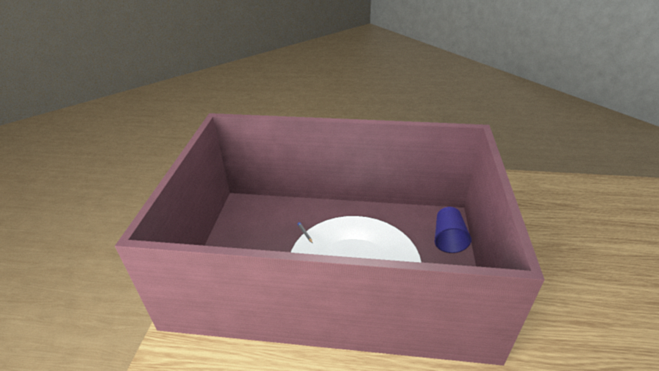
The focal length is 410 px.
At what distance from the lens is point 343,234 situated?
2.967 ft

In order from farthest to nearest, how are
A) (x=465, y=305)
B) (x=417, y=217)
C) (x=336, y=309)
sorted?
(x=417, y=217)
(x=336, y=309)
(x=465, y=305)

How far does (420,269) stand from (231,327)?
1.150 ft

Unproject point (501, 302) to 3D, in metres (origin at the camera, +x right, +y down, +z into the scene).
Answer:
(0.242, 0.165, 0.578)

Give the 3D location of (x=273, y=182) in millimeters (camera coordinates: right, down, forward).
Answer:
(-136, -8, 997)

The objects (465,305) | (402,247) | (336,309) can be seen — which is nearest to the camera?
(465,305)

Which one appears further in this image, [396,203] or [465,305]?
[396,203]

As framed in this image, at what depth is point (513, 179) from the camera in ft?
3.475

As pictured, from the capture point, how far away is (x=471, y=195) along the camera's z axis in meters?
0.907

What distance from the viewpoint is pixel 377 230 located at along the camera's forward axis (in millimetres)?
906

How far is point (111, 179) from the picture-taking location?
241.1 centimetres

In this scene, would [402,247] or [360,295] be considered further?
[402,247]

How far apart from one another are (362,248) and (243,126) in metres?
0.370

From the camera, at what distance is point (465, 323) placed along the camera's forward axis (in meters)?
0.618

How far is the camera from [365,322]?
646 mm

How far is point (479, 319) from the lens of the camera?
607 mm

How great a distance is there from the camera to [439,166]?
35.91 inches

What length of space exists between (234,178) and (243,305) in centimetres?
41.5

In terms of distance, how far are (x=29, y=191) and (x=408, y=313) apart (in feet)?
8.241

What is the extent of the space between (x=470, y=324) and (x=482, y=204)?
27.8 cm

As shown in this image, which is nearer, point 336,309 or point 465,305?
point 465,305

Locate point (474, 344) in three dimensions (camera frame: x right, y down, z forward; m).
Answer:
(0.228, 0.249, 0.648)

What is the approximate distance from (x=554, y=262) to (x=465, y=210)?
0.210 metres
